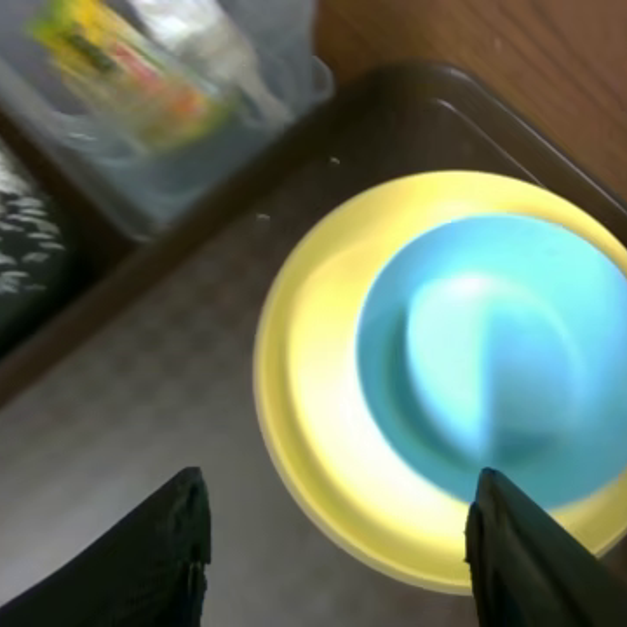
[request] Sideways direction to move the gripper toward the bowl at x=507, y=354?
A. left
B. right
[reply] B
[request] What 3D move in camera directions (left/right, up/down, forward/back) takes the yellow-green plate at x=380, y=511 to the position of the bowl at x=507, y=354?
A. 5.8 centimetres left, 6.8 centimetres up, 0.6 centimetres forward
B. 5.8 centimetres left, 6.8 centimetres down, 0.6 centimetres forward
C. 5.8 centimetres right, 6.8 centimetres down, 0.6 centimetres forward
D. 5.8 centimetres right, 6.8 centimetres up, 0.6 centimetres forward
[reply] D
